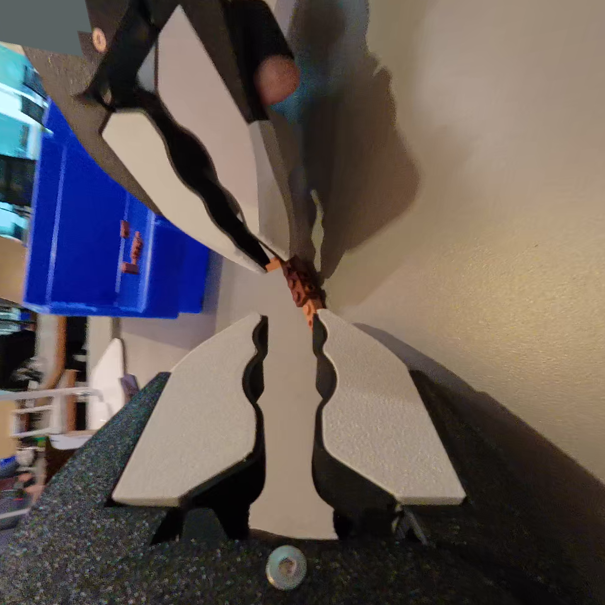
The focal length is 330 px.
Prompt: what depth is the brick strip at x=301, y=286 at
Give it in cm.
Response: Approx. 16.6 centimetres

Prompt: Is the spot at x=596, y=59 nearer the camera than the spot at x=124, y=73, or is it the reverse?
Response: The spot at x=596, y=59

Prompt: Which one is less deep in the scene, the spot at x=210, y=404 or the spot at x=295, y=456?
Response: The spot at x=210, y=404

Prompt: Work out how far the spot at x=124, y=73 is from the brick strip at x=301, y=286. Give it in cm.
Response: Approx. 11.5 centimetres

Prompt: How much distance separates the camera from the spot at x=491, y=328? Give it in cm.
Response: Approx. 11.2 centimetres

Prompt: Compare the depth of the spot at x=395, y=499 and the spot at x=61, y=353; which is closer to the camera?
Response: The spot at x=395, y=499

